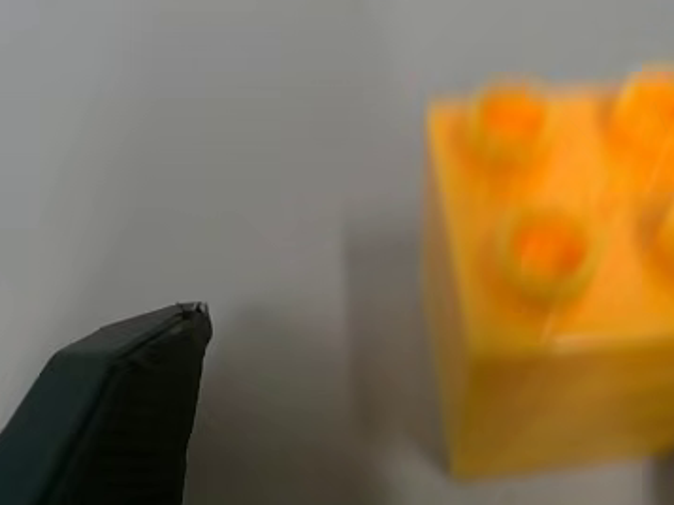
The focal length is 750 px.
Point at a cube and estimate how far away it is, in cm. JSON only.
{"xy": [599, 274], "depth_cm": 7.1}
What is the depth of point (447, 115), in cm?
8.1
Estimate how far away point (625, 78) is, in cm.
12.4
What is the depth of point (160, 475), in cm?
7.7
